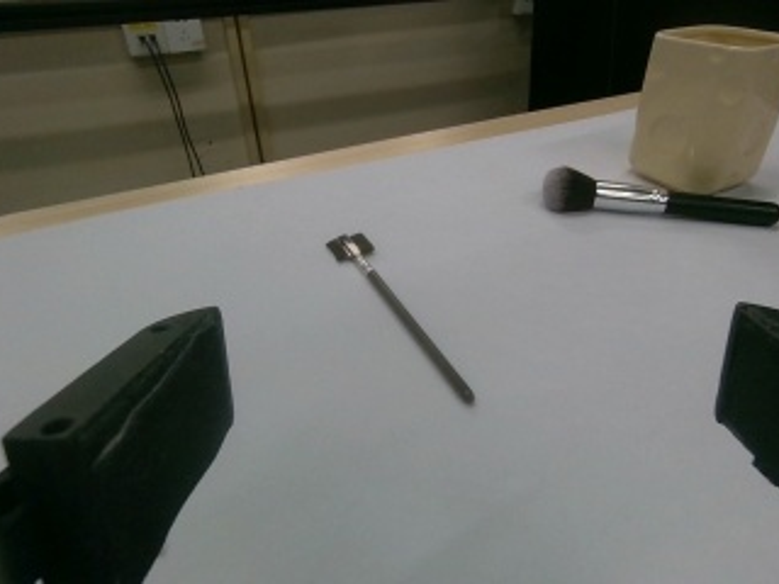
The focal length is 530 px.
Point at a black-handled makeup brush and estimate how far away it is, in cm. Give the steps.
Pixel: (573, 191)
Opposite edges: (543, 187), (776, 204)
Span in pixels = sqrt((776 - 543)^2 + (204 - 187)^2) = 234 px
True span: about 16.1 cm
Distance = focal length * true span / span in pixels = 530 * 16.1 / 234 = 36.5 cm
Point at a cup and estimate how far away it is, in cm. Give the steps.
Pixel: (719, 66)
Opposite edges: (641, 93), (774, 121)
Span in pixels = sqrt((774 - 641)^2 + (121 - 93)^2) = 136 px
True span: about 9.6 cm
Distance = focal length * true span / span in pixels = 530 * 9.6 / 136 = 37.4 cm
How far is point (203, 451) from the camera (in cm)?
8.3
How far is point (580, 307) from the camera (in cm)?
29.5
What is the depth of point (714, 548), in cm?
18.2
